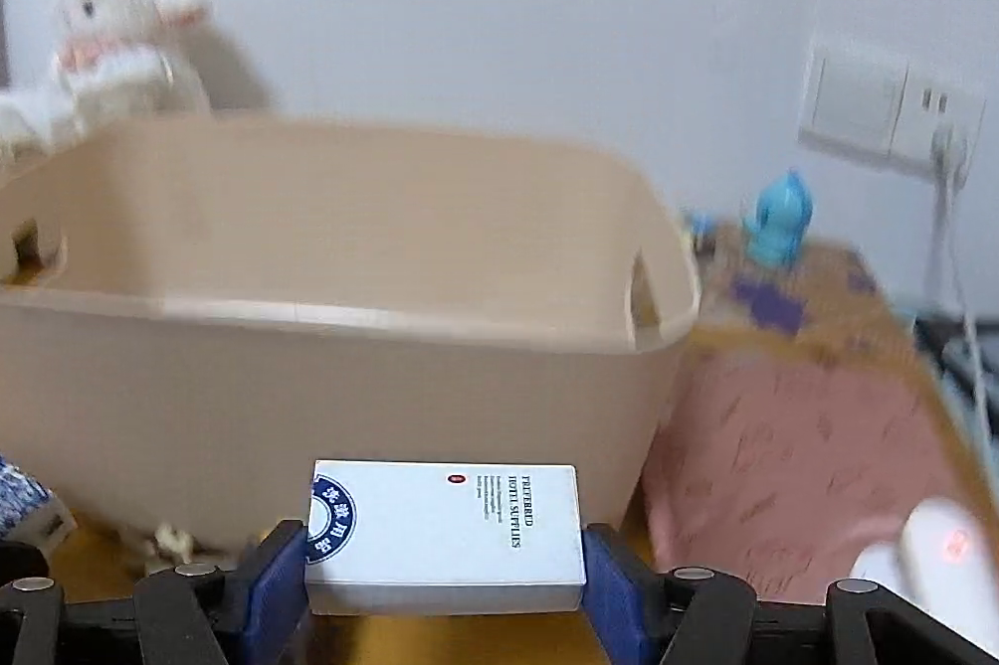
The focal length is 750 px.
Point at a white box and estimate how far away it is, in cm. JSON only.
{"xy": [399, 534], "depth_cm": 13.4}
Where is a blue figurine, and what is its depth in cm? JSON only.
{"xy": [780, 220], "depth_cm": 51.5}
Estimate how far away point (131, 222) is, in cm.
39.1
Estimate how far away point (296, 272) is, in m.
0.407
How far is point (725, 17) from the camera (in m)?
0.517
